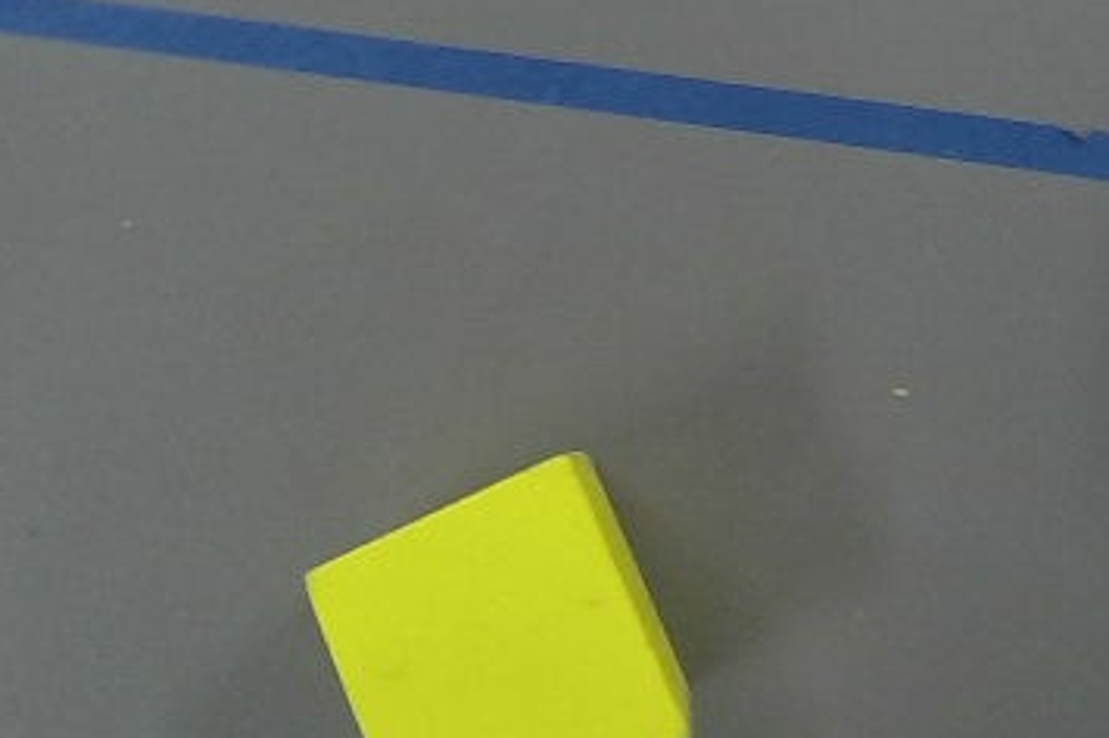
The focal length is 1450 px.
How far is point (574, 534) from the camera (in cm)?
22.1
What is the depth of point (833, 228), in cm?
27.9
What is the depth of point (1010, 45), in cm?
28.4
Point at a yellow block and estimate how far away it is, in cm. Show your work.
Location: (496, 636)
Opposite edges: (355, 717), (647, 591)
Span in pixels = √((647 − 355)² + (717 − 591)²) = 318 px
Actual span ≈ 4.8 cm
Distance = focal length × actual span / span in pixels = 1450 × 4.8 / 318 = 21.9 cm
